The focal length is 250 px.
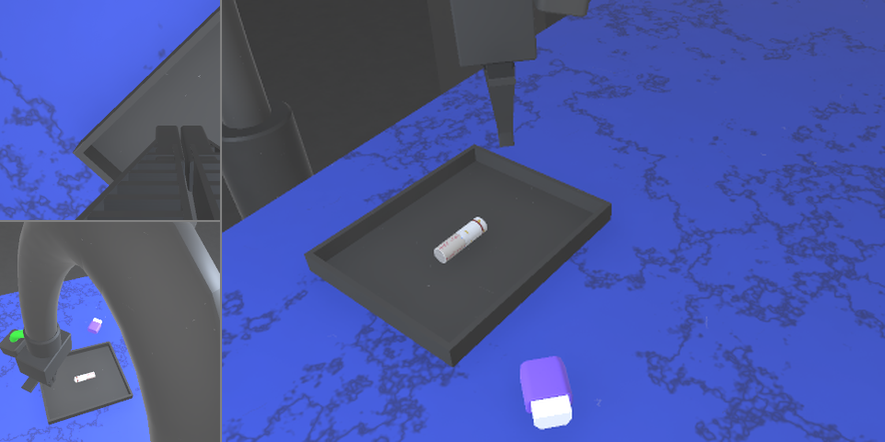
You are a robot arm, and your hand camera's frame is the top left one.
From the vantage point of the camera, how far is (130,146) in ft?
0.60

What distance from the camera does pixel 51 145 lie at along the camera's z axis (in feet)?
0.65

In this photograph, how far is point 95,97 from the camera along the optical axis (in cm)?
18.1

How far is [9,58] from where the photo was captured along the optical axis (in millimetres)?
184
